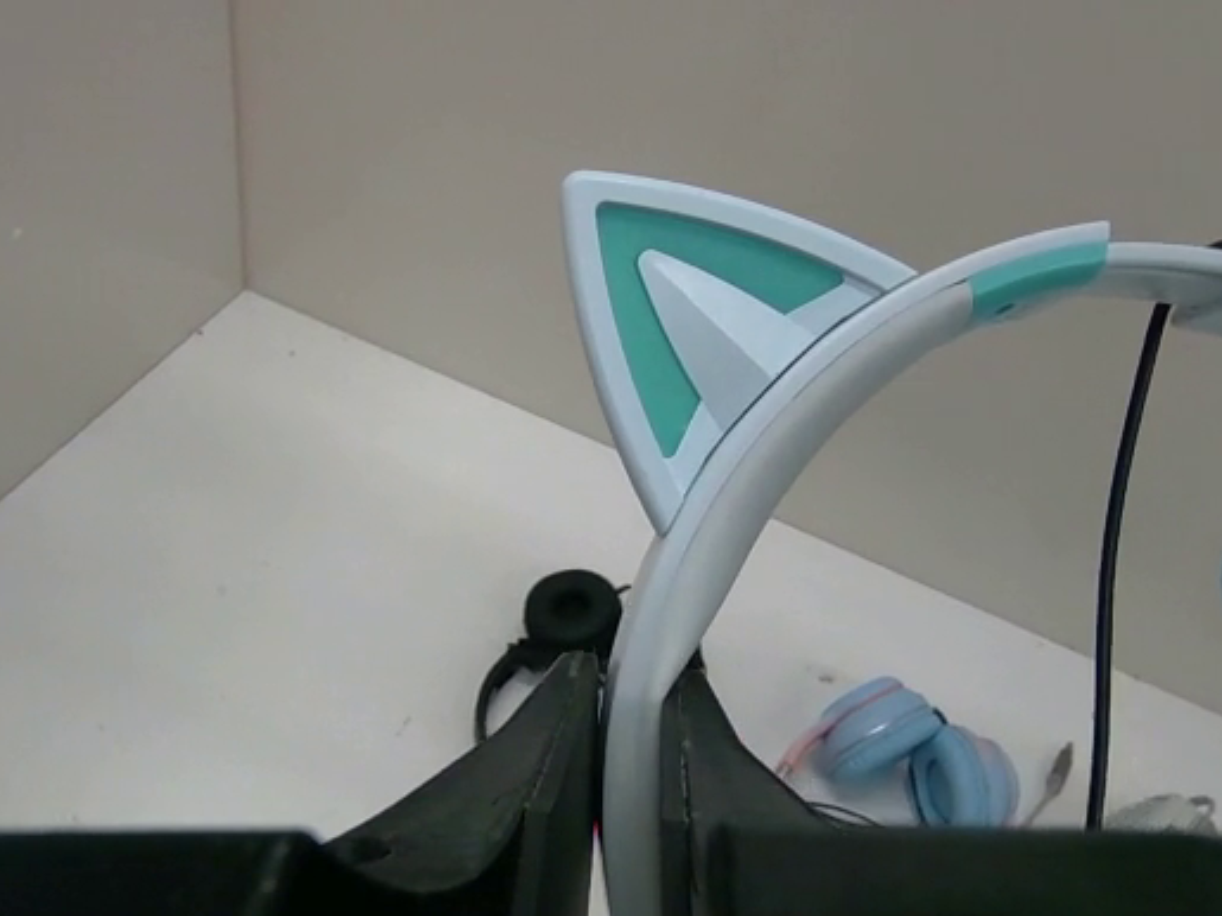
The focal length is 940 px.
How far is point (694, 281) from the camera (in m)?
0.128
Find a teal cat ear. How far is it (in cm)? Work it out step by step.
Location: (703, 290)
Edges: (565, 189), (770, 386)
Size in pixels = √((770 − 565)² + (386 − 189)²) = 284 px
Real size ≈ 4.0 cm
Depth = focal length × real size ÷ size in pixels = 940 × 4.0 ÷ 284 = 13.2 cm
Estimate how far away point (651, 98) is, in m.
0.593
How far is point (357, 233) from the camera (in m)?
0.727
